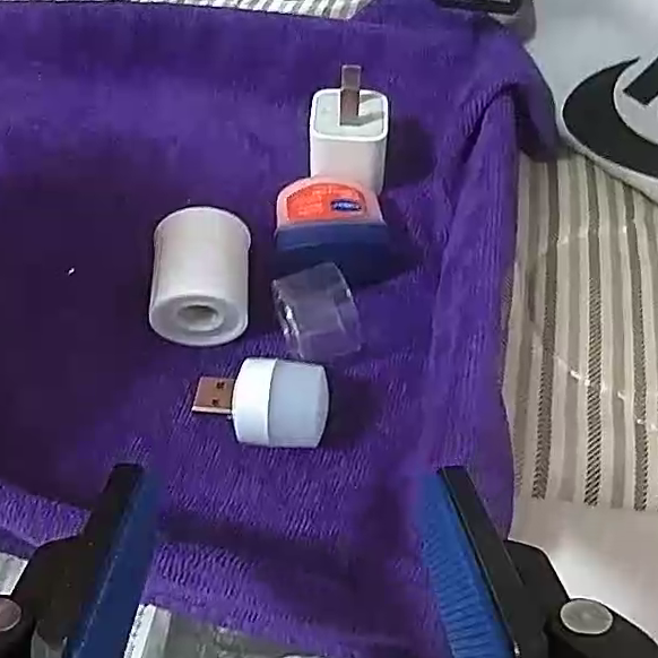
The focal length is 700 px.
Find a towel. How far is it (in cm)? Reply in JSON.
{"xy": [84, 120], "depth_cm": 27.6}
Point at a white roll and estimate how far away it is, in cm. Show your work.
Location: (204, 248)
Edge pixels: (198, 346), (202, 207)
Apparent size = √((202 - 198)² + (346 - 207)²) = 139 px
Actual size ≈ 4.1 cm
Distance from the camera = focal length · actual size / apparent size = 700 · 4.1 / 139 = 20.6 cm
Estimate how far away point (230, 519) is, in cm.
17.8
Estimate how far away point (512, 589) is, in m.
0.085
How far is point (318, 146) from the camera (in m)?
0.227
